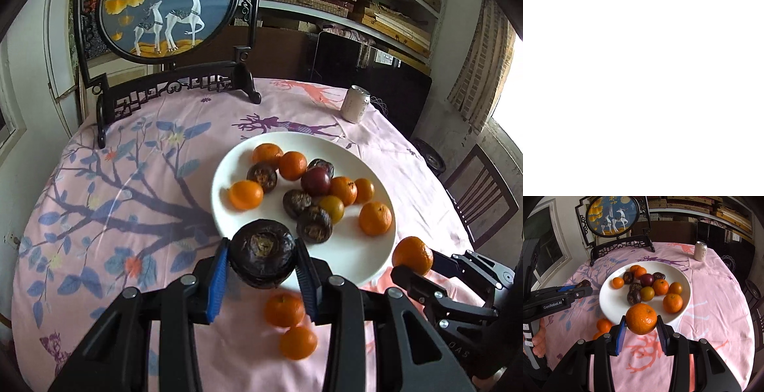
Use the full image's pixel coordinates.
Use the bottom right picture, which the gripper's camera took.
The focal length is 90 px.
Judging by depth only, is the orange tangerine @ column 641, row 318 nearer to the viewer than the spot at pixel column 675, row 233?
Yep
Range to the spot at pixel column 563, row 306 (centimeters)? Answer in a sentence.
From where the picture was taken, the spot at pixel column 563, row 306 is about 8.1 centimeters away.
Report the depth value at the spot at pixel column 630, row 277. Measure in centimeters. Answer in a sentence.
The estimated depth of the spot at pixel column 630, row 277 from the camera is 27.9 centimeters.
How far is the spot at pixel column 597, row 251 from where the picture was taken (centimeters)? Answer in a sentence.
From the viewpoint of this photo, the spot at pixel column 597, row 251 is 48.5 centimeters away.
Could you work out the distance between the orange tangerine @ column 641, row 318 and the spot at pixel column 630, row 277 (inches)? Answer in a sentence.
The vector from the orange tangerine @ column 641, row 318 to the spot at pixel column 630, row 277 has a length of 7.8 inches.
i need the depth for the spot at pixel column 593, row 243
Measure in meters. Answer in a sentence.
The spot at pixel column 593, row 243 is at a depth of 0.441 meters.
